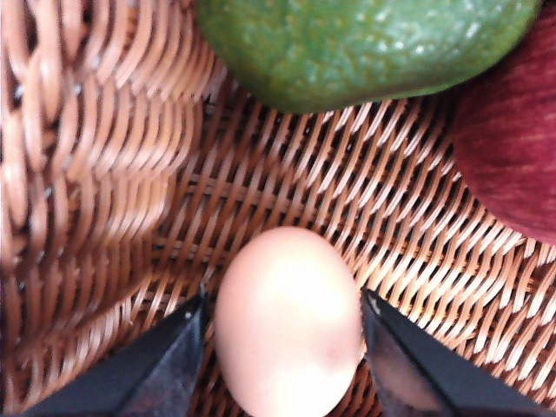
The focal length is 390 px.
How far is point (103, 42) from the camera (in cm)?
7.4
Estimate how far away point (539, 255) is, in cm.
15.0
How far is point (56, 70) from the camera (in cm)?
6.6
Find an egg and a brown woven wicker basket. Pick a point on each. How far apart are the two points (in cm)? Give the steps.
Egg: at (287, 322), depth ≈ 10.3 cm
Brown woven wicker basket: at (287, 182), depth ≈ 13.2 cm
Difference across the image ≈ 3.8 cm
Depth difference = 13.2 - 10.3 = 2.9 cm
Distance = √(difference across the image² + depth difference²) = √(3.8² + 2.9²) = 4.8 cm
